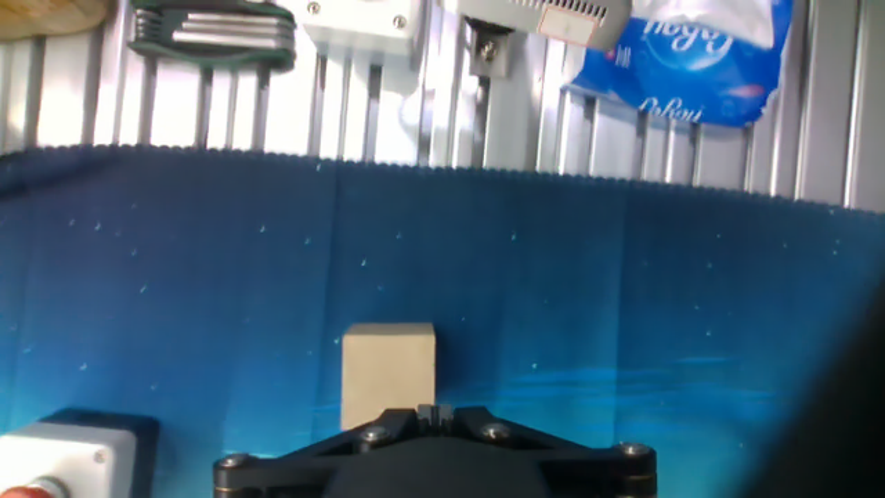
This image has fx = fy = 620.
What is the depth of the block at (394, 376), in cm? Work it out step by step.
Real size ≈ 5.9 cm
Edge pixels: (342, 376), (434, 376)
Apparent size = 434 - 342 = 92 px
Depth = focal length · real size / apparent size = 620 · 5.9 / 92 = 39.8 cm
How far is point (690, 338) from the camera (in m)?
0.466
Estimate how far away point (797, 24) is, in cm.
46.9
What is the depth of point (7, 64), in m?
0.440
